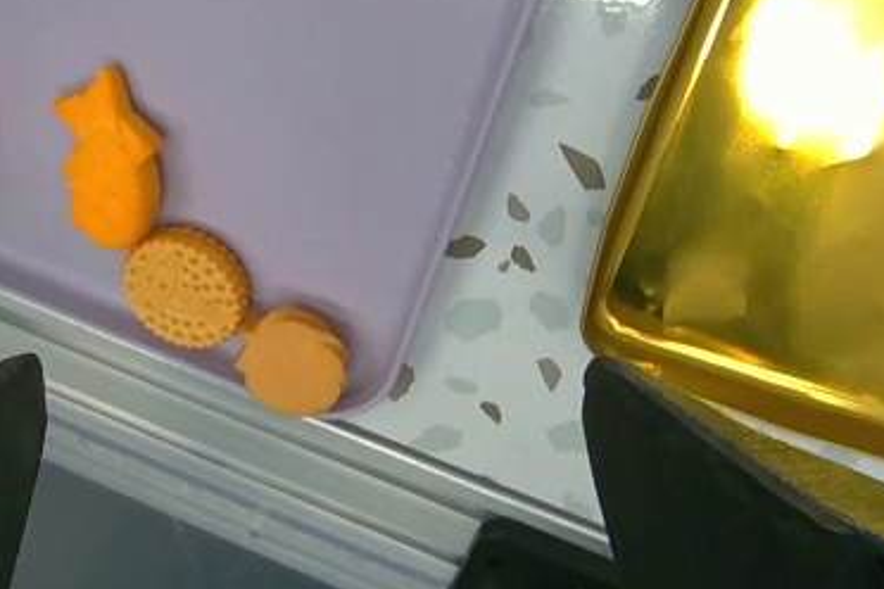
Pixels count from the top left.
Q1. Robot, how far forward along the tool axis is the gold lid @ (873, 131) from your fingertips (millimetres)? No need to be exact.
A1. The approach depth from the fingertips to the gold lid @ (873, 131) is about 99mm.

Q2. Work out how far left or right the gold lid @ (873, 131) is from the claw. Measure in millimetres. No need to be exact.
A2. The lateral offset of the gold lid @ (873, 131) from the gripper fingertips is 145mm right.

